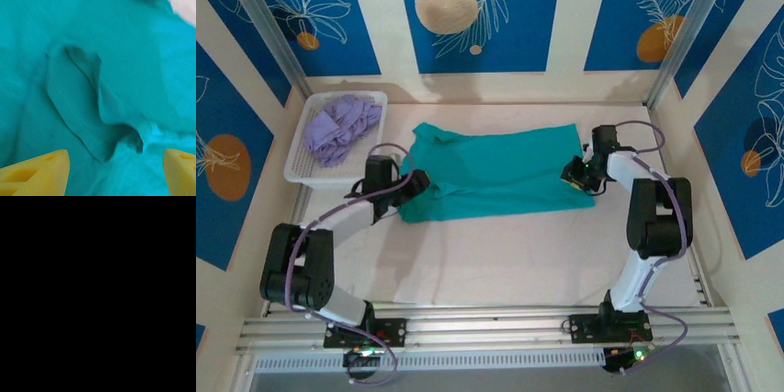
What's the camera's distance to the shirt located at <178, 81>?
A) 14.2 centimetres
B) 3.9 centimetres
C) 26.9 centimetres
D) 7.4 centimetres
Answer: C
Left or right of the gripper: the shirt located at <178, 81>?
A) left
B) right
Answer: B
